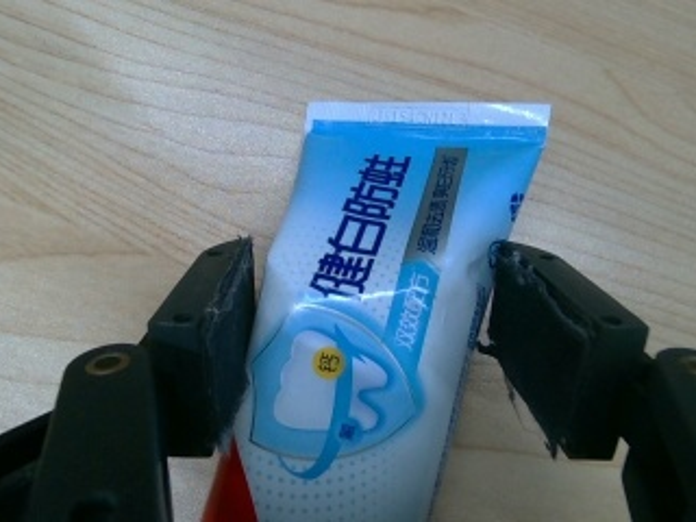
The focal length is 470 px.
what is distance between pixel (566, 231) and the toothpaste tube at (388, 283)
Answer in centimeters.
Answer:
Looks like 6.4 centimeters.
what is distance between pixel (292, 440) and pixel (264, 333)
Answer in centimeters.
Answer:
Looks like 1.9 centimeters.
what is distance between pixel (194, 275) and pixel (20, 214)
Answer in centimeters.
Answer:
Looks like 6.2 centimeters.
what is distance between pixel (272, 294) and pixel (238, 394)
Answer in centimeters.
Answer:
Looks like 2.1 centimeters.
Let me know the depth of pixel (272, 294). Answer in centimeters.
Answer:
9.1 centimeters from the camera.
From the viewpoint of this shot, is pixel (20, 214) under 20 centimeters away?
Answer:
yes
